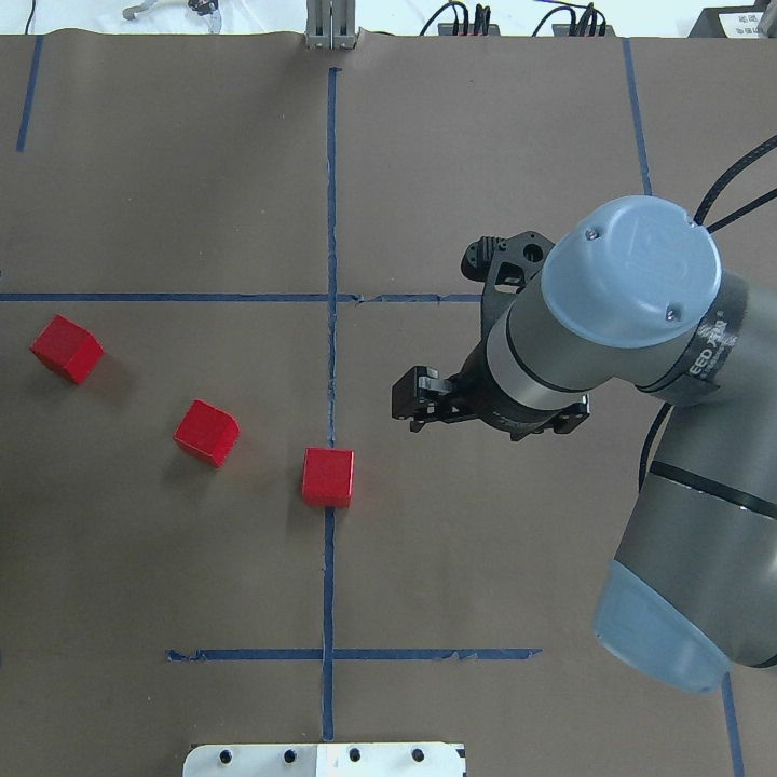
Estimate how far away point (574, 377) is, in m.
0.438
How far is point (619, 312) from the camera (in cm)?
36.5
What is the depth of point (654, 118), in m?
0.991
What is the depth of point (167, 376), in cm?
86.0
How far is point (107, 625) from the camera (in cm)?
76.4
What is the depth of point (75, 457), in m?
0.826
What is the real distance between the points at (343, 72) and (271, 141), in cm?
14.7
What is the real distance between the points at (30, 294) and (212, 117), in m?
0.327
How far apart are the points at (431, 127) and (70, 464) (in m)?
0.612
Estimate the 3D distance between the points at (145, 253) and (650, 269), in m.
0.691
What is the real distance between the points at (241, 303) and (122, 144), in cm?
28.3
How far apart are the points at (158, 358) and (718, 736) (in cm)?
69.9
